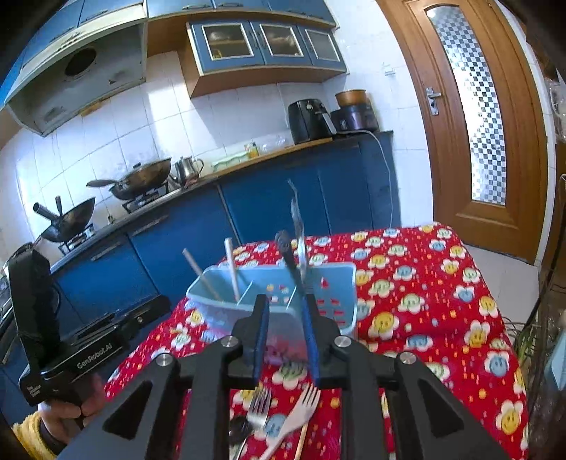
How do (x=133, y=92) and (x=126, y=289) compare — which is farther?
(x=133, y=92)

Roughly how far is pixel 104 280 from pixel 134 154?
2.430 feet

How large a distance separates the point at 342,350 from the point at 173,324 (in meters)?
0.405

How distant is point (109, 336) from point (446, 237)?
0.525 meters

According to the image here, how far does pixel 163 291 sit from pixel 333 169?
959 millimetres

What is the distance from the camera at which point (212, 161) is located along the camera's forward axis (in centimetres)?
117.8

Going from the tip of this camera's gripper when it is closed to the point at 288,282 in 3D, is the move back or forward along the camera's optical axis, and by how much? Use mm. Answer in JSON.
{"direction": "forward", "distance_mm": 117}

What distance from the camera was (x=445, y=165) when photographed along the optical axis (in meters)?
1.022

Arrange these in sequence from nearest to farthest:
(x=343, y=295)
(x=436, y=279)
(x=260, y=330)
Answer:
(x=260, y=330) < (x=343, y=295) < (x=436, y=279)

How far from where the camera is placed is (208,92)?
3.316ft

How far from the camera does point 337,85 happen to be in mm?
1344

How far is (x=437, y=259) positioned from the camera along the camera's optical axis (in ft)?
1.027

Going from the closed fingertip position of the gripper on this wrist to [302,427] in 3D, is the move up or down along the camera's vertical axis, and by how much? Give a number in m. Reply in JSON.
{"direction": "down", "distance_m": 0.141}

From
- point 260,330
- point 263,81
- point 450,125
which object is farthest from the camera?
point 263,81

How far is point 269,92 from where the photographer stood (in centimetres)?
124.0

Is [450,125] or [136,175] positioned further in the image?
[450,125]

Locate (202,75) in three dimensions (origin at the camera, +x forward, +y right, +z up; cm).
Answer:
(75.8, -39.6, 82.5)

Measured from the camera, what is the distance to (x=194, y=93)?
0.948 m

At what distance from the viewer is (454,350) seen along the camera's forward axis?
175 millimetres

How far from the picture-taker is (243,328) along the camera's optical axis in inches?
3.53

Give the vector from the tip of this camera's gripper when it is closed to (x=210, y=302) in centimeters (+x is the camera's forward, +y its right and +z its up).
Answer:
(8.8, -8.0, -2.4)

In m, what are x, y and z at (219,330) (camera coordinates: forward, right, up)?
(0.245, -0.079, -0.104)

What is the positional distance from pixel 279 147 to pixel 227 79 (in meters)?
0.516

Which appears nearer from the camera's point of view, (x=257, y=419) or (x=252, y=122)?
(x=257, y=419)

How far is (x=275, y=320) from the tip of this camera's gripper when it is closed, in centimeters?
7.1

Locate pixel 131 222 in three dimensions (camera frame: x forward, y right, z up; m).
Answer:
(0.608, -0.523, 0.079)

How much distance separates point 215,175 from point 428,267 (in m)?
0.707
